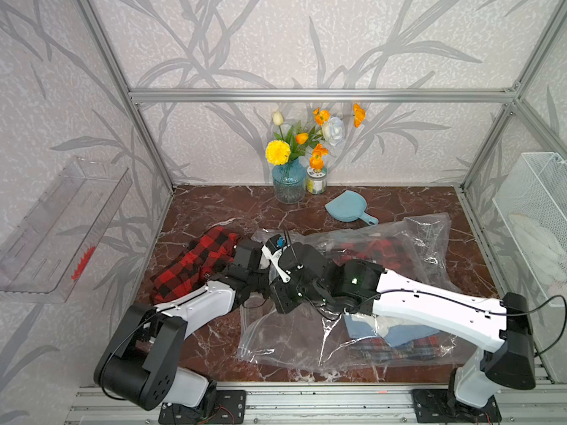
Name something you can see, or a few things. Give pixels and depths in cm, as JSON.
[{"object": "blue glass flower vase", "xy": [290, 188], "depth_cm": 111.4}, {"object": "small white lidded jar", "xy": [316, 185], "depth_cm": 117.7}]
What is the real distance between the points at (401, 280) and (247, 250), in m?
0.36
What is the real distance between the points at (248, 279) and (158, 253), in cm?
48.1
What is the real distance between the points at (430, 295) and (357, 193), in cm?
75.8
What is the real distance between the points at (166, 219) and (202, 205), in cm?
13.5
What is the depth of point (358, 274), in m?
0.51
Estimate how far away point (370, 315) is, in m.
0.50
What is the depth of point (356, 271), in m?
0.52
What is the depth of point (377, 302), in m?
0.47
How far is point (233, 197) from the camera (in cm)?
120.9
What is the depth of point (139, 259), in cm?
106.5
